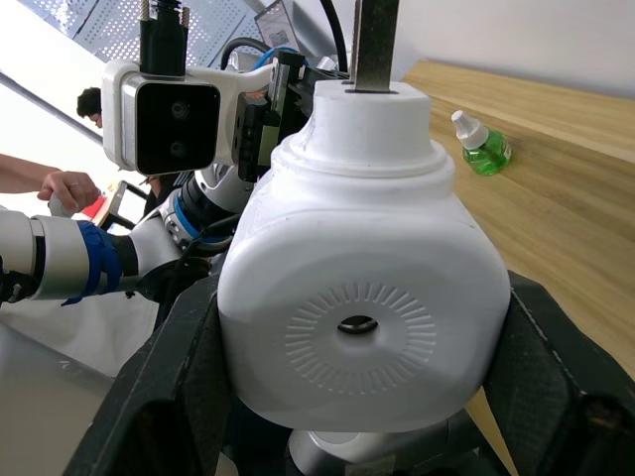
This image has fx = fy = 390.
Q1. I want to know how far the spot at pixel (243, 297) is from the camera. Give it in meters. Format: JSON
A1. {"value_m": 0.072}

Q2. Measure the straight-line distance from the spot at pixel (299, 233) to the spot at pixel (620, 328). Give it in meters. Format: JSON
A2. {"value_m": 0.306}

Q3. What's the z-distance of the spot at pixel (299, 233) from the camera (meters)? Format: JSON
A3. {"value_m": 0.067}

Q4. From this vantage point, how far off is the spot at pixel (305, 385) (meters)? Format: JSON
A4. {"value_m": 0.083}

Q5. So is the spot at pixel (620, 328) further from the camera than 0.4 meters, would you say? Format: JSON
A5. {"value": false}

